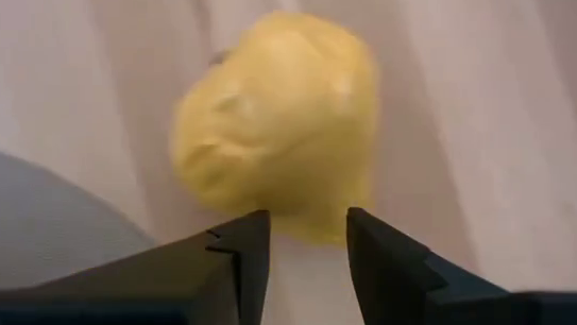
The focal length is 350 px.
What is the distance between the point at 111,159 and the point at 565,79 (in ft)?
0.61

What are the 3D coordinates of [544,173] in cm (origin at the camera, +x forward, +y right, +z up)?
(14.5, 10.4, -0.5)

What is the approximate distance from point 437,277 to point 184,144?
0.282ft

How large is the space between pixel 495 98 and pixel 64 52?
0.17m

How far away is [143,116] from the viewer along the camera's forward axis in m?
0.13

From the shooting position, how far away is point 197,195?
12.0 centimetres

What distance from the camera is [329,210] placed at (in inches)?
4.72

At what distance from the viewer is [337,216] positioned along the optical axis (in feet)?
0.40

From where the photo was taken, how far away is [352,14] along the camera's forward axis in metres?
0.14

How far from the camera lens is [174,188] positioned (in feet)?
0.43

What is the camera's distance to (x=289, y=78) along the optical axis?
9.9cm

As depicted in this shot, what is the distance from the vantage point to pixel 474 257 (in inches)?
5.62

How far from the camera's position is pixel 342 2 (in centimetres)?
13.9

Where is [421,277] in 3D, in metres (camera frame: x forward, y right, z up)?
(0.062, 0.024, -0.021)

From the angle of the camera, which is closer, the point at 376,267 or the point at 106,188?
the point at 376,267

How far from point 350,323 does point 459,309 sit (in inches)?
4.01

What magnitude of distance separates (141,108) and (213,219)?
2.00 inches

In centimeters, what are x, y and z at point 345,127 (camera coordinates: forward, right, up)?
(10.4, 1.7, 1.0)

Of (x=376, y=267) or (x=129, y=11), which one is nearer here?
(x=376, y=267)

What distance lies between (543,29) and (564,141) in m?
0.05
